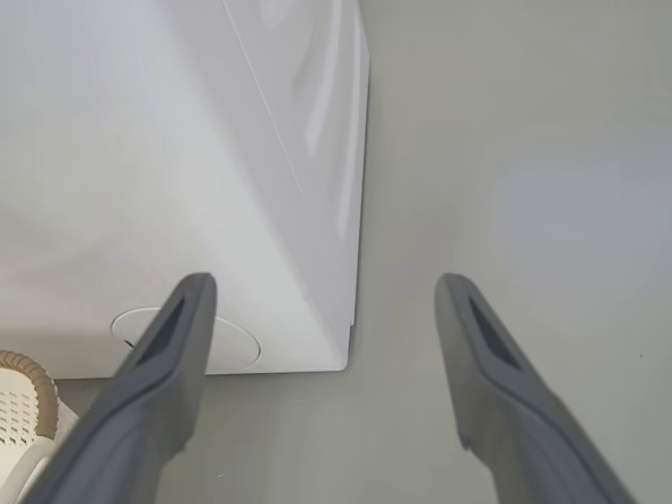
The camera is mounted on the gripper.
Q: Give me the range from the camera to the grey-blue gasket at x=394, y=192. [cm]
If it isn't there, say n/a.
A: n/a
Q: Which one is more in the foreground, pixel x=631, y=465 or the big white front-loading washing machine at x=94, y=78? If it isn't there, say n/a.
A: The big white front-loading washing machine at x=94, y=78
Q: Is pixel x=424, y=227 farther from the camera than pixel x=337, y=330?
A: Yes
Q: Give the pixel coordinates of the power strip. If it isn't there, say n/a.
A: n/a
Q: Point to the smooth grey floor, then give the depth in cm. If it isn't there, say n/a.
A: x=657, y=191, 46.9 centimetres
